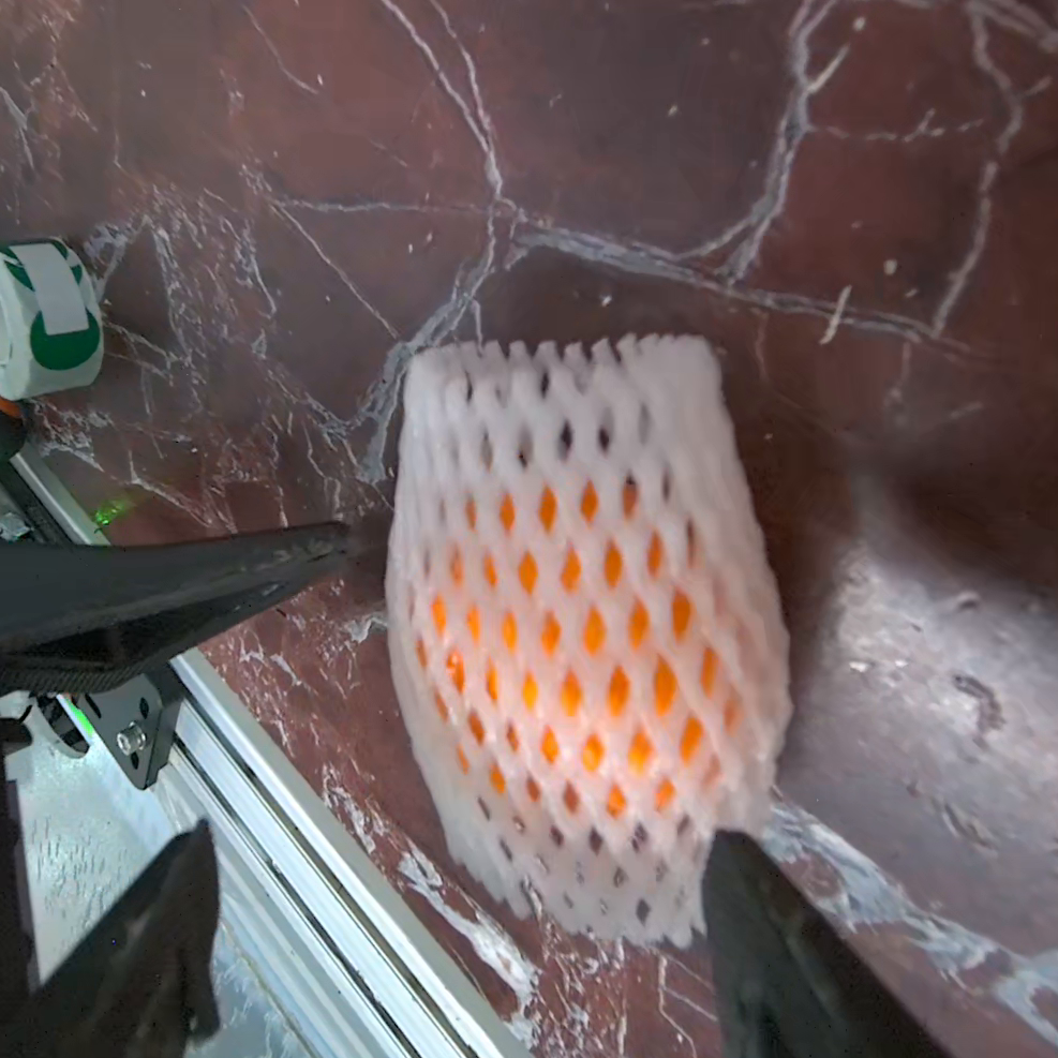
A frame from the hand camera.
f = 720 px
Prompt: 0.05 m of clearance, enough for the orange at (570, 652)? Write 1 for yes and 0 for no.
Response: 0

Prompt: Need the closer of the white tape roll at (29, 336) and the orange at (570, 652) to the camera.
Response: The orange.

